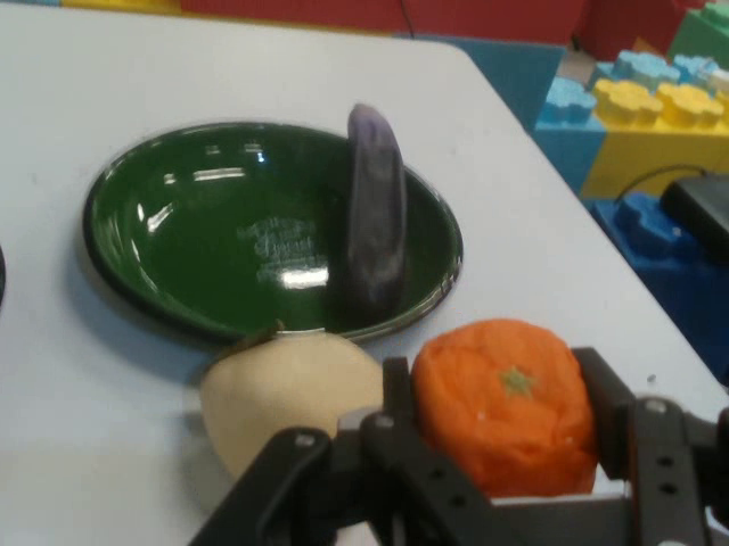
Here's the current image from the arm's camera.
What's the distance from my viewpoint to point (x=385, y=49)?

Maybe 72.7 cm.

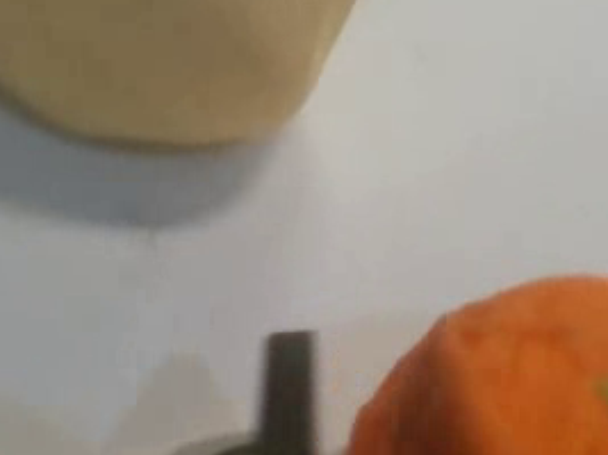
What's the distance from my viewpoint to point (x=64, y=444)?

Maybe 22.3 cm.

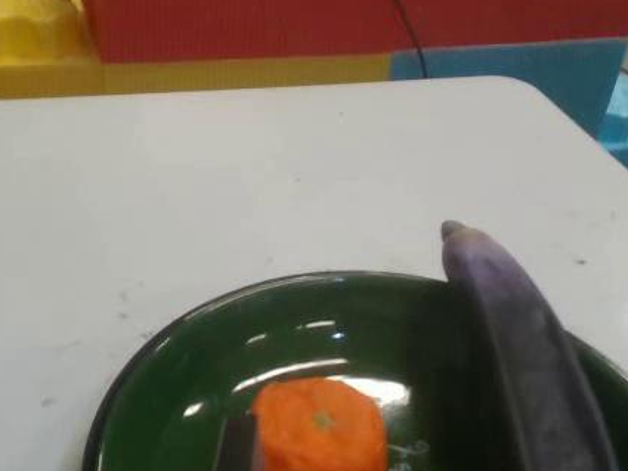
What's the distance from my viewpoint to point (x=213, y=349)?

Maybe 37.6 cm.

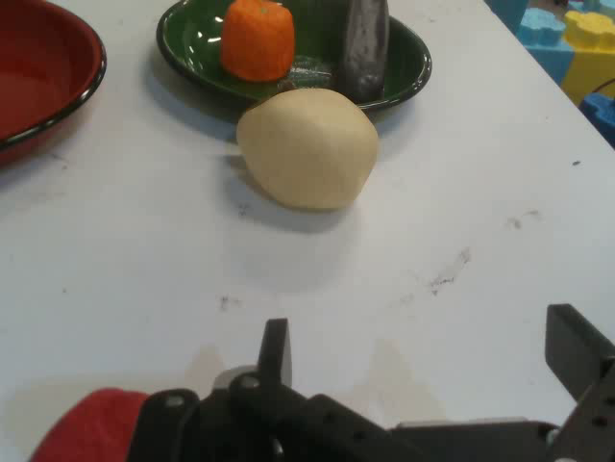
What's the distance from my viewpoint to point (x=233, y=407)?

Maybe 12.5 cm.

